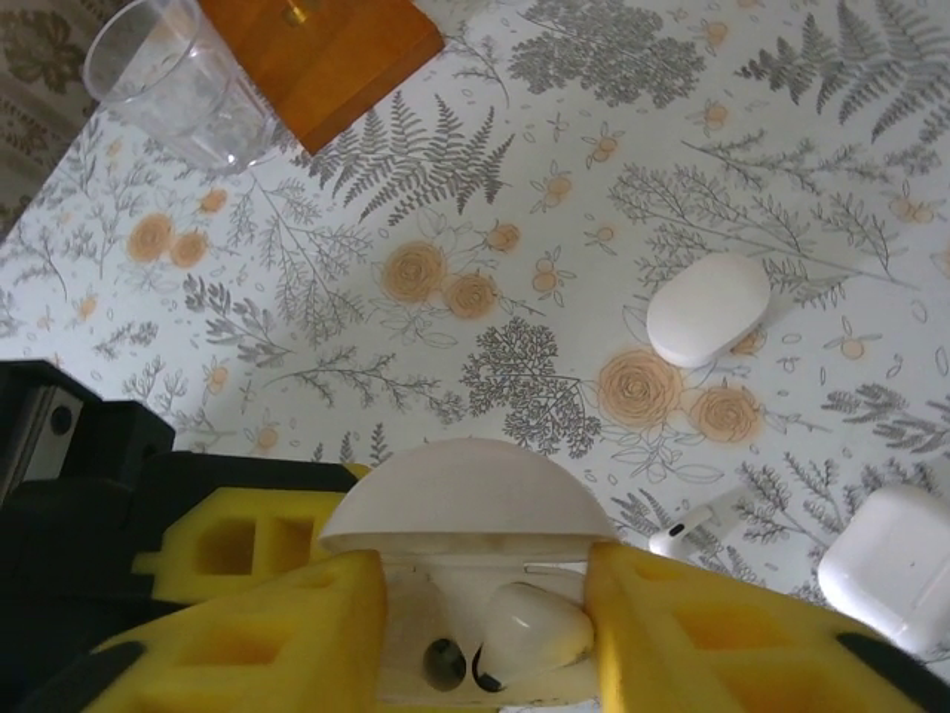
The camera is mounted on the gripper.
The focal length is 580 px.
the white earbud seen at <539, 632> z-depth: 8 cm
